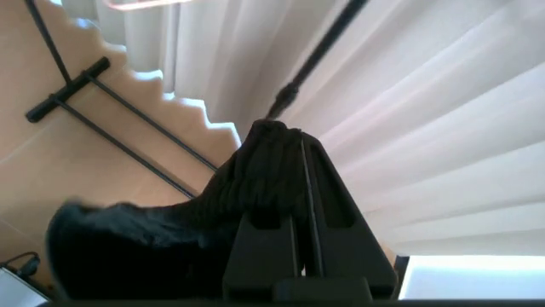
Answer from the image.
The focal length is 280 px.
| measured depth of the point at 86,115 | 1086 millimetres |
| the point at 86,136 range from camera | 1062 millimetres |
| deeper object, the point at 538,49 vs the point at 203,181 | the point at 203,181 |
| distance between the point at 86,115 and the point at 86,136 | 88 millimetres |
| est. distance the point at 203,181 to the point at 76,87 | 631 millimetres |
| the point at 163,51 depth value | 1080 millimetres |
